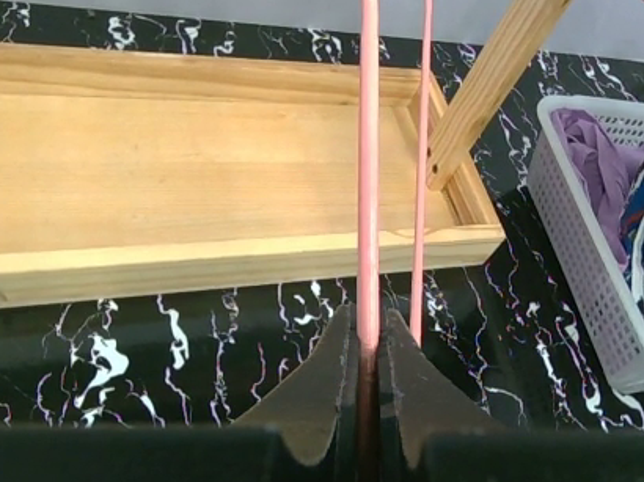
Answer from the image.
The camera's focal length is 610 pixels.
Query: So how far away from us is pixel (493, 368) in this picture?
Result: Approximately 22.3 inches.
Query: Report the depth value at pixel (318, 410).
Result: Approximately 3.3 inches.
Query: I want to know how far pixel (428, 222) is from pixel (585, 186).
Result: Approximately 6.5 inches.
Query: What distance separates pixel (117, 339) from the camera?
Result: Approximately 19.4 inches.
Query: Is pixel (585, 186) nearer than 10 inches to the camera or not?
Result: No.
